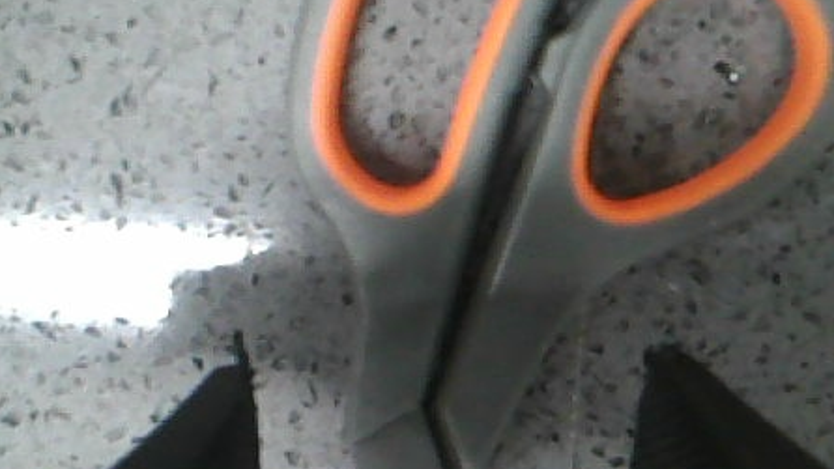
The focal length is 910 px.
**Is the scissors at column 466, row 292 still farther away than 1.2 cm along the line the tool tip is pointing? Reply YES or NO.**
YES.

